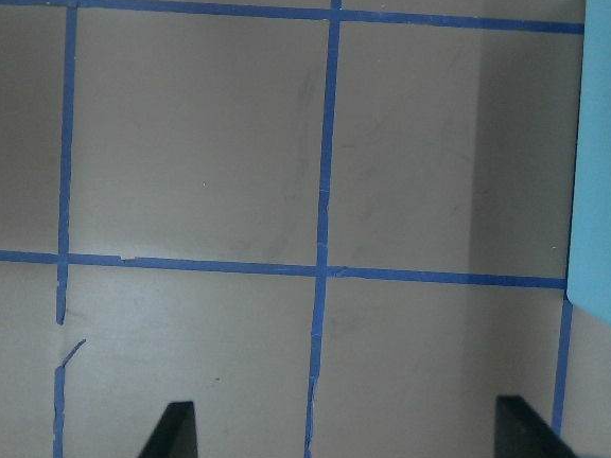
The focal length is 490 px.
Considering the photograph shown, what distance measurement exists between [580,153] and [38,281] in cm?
52.4

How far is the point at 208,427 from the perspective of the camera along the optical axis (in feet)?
1.575

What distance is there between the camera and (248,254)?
0.470m

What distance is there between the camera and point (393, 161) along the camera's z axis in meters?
0.464

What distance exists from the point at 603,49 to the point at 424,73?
151 mm

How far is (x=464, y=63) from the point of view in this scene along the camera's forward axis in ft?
1.504

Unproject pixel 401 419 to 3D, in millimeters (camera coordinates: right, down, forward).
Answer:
(93, 186, 480)

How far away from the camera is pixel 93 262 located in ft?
1.542

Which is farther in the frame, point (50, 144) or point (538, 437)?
point (50, 144)

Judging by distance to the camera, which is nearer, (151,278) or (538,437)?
(538,437)

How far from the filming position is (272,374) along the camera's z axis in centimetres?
47.7

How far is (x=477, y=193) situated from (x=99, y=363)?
39.7 cm

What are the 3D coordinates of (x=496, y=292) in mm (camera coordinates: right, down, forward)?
(183, 60, 472)

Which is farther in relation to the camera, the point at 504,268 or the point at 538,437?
the point at 504,268

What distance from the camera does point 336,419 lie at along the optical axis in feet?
1.574

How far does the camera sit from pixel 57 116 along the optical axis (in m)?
0.461

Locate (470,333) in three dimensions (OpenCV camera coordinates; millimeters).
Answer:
(159, 101, 474)

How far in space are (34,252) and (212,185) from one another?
0.598ft

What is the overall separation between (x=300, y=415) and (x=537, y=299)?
0.254 m

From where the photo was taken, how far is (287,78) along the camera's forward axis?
0.459 meters

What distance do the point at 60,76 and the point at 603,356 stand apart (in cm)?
58.1
